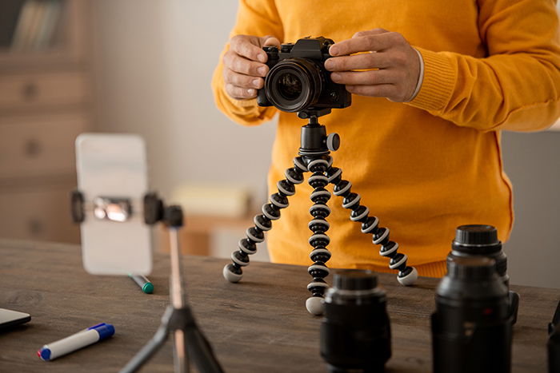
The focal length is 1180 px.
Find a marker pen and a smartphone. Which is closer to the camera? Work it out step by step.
Marker pen: at (76, 341), depth ≈ 144.5 cm
Smartphone: at (113, 204), depth ≈ 128.6 cm
Compare the depths: 128.6 < 144.5
Answer: smartphone
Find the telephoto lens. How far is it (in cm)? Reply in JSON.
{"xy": [487, 249], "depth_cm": 144.1}
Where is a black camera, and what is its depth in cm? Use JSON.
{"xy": [302, 78], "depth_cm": 158.5}
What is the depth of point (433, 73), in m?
1.652
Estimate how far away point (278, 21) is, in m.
1.938
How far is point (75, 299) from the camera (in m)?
1.641
